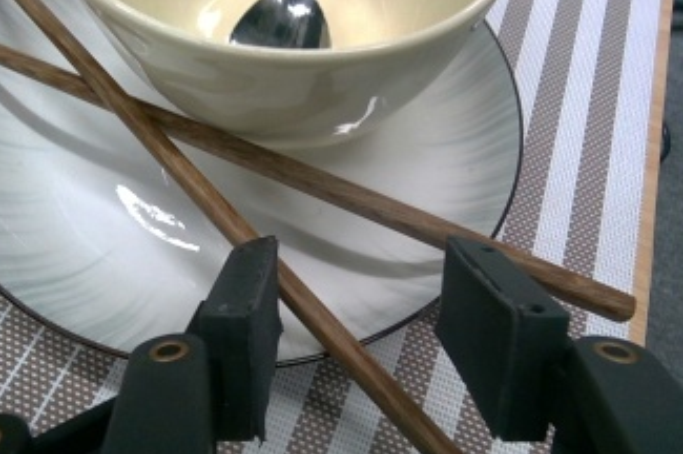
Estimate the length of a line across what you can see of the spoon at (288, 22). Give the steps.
True size: about 2.9 cm
Endpoints: (238, 22), (324, 22)
Apparent size = 324 - 238 = 86 px
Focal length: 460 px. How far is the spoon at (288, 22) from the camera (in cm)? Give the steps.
Depth = focal length * true size / apparent size = 460 * 2.9 / 86 = 15.5 cm
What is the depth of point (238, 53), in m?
0.09
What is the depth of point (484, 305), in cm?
7.9
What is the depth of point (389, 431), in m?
0.13
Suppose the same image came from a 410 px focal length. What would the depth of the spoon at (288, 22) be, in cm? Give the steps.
Depth = focal length * true size / apparent size = 410 * 2.9 / 86 = 13.8 cm
